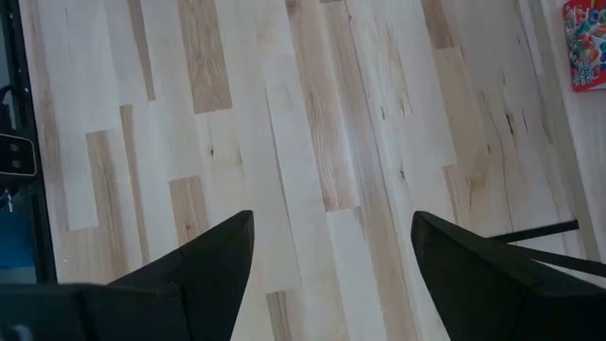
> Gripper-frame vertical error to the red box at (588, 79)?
up 42 millimetres
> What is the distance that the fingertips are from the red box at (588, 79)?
255 millimetres
